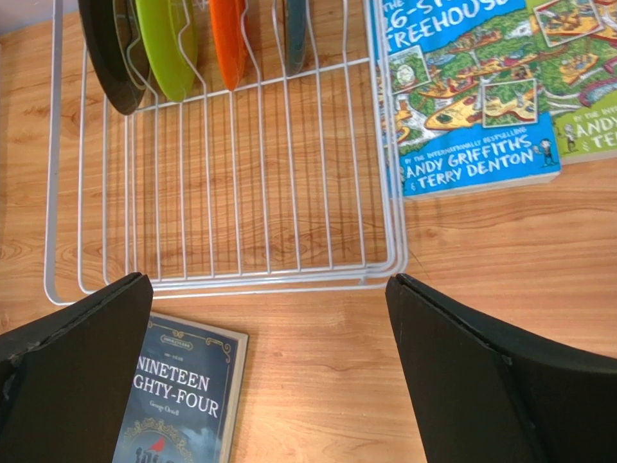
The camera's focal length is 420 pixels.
The picture puts the spot at pixel column 464, row 152 at a depth of 0.36 m.
The camera is separated from the spot at pixel column 128, row 431 by 0.41 m.
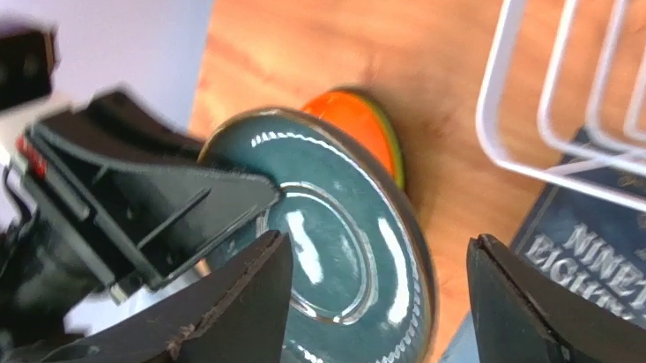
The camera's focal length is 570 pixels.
The picture puts the spot at pixel column 442, row 329 at a depth of 0.38 m.
The camera is separated from the spot at pixel column 279, row 181 by 0.25 m.
